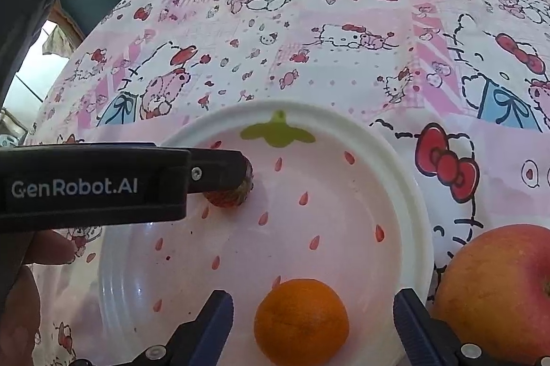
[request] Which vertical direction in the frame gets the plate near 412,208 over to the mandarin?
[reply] down
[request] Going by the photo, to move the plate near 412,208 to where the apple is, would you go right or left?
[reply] right
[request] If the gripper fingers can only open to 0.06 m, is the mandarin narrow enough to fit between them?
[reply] yes
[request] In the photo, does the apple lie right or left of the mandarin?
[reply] right
